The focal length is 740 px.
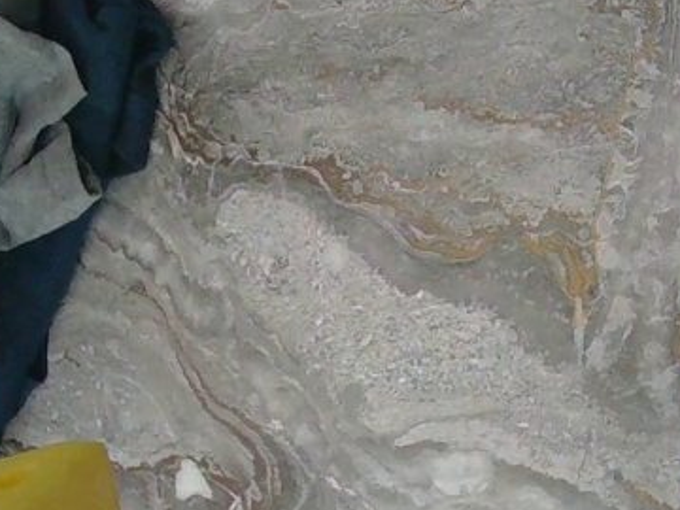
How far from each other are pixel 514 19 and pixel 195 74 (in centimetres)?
15.2

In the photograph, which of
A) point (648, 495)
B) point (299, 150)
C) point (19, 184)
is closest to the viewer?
point (648, 495)

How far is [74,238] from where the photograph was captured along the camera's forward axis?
36.4 cm

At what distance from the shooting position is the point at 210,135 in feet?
1.079

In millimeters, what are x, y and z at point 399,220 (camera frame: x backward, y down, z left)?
(-277, -13, -23)

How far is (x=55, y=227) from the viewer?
35.3 cm

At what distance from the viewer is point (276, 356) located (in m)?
0.312

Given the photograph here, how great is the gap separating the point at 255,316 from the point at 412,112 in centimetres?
11.0

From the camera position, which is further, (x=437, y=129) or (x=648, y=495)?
(x=437, y=129)

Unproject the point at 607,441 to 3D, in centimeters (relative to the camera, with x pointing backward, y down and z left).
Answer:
(-23.6, 6.0, -8.6)

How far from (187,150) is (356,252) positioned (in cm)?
10.1

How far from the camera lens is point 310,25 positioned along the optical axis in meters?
0.296

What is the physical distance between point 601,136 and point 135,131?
8.29 inches

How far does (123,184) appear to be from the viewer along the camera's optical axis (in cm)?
36.1

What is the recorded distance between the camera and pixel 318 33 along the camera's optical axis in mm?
295

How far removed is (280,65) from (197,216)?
7.8cm

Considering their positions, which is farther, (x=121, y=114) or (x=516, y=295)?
(x=121, y=114)

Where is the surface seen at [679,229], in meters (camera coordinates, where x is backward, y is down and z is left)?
(-0.221, -0.008, -0.105)

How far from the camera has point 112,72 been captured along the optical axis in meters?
0.328

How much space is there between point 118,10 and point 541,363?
0.781 ft

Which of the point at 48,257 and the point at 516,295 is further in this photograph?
the point at 48,257

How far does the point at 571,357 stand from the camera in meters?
0.242

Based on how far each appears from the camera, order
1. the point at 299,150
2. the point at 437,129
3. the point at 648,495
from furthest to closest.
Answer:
the point at 299,150 > the point at 437,129 > the point at 648,495
